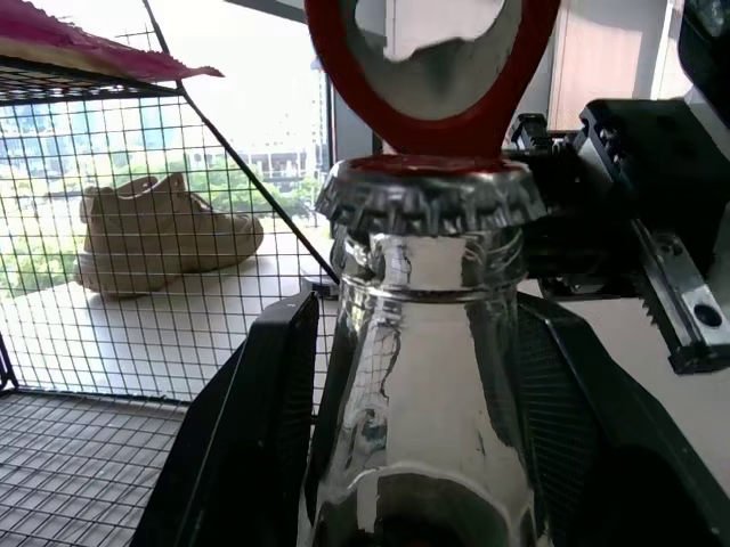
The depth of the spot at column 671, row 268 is eleven centimetres.
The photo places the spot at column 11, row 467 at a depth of twenty-four centimetres.
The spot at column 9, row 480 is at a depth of twenty-three centimetres.
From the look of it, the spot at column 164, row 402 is thirty centimetres from the camera.
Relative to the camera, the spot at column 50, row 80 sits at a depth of twenty-one centimetres.
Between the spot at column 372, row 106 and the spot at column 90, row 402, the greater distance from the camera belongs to the spot at column 90, row 402.
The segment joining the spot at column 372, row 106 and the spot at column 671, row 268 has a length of eight centimetres.
